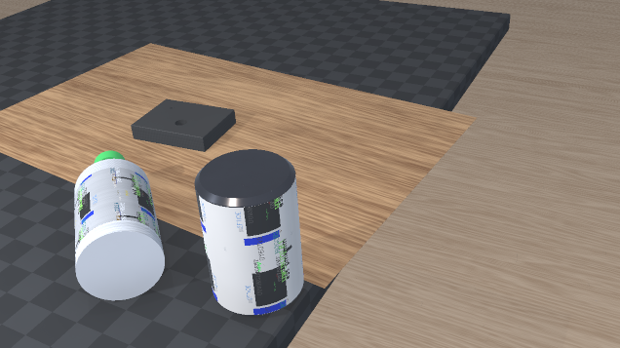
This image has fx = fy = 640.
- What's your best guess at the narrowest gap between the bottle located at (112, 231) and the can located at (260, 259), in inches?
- 1.4 inches
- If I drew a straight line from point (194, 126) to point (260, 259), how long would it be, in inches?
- 11.9 inches
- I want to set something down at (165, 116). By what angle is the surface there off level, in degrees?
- 0 deg
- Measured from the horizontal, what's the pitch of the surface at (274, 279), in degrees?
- 90 deg
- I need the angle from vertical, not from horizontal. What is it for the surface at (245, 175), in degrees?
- 90 deg
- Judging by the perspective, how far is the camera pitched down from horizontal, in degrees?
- 33 deg
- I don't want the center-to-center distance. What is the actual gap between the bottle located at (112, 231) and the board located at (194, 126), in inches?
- 3.5 inches
